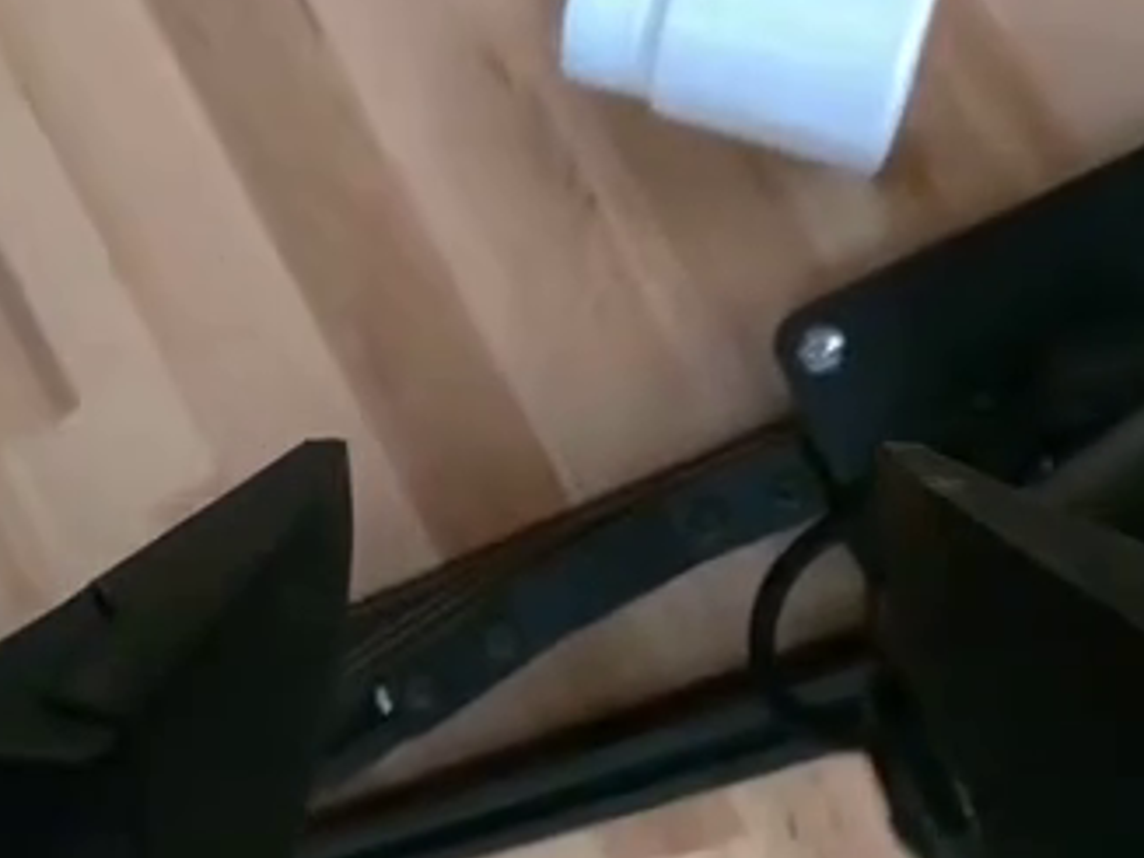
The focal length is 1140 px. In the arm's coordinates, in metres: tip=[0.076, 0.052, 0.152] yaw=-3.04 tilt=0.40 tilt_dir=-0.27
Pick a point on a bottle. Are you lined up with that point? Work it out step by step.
Bottle: pixel (760, 36)
Going straight down, the gripper lands at: (843, 221)
Offset right in the image ~ -0.013 m
Offset up in the image ~ 0.042 m
Image right, in the arm's axes = (cos(yaw), sin(yaw)) = (cos(-3.04), sin(-3.04)) = (-0.995, -0.101)
Image up, in the arm's axes = (-sin(yaw), cos(yaw)) = (0.101, -0.995)
Move = offset right * image right + offset up * image up = -0.013 * (-0.995, -0.101) + 0.042 * (0.101, -0.995) = (0.017, -0.040) m
Target = tip + move = (0.076, 0.052) + (0.017, -0.040) = (0.093, 0.012) m
Length of the move = sqrt(0.017**2 + (-0.040)**2) = 0.043 m
Lined up (within 0.02 m)? 0.043 >= 0.02, so no
